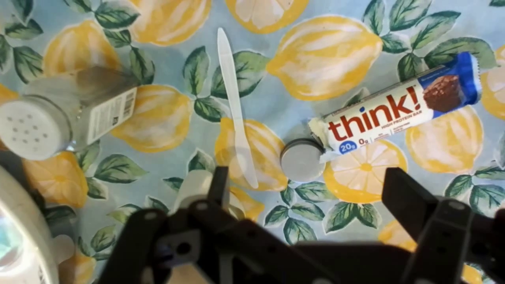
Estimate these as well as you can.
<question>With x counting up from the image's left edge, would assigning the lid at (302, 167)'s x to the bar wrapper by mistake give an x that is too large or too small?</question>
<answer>too small</answer>
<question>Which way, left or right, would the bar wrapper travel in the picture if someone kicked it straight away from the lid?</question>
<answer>right</answer>
